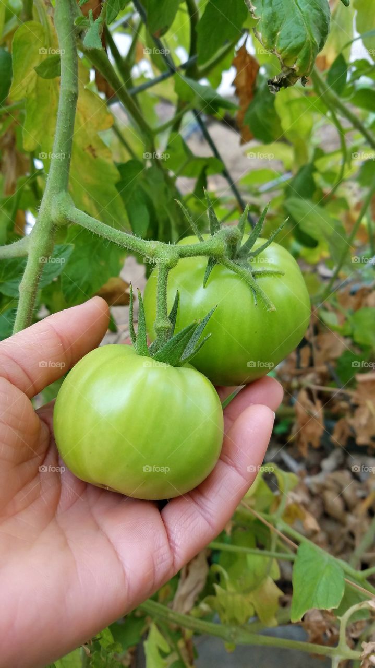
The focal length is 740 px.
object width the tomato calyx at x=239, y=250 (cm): 4.3
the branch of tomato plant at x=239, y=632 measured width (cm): 0.9
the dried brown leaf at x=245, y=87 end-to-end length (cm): 5.6
